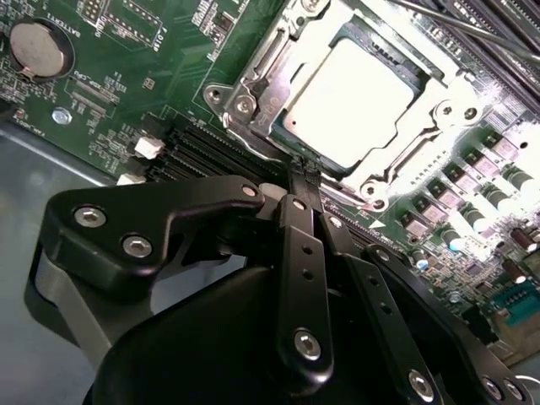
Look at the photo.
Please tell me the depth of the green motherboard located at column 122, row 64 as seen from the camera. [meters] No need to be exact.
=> 0.14
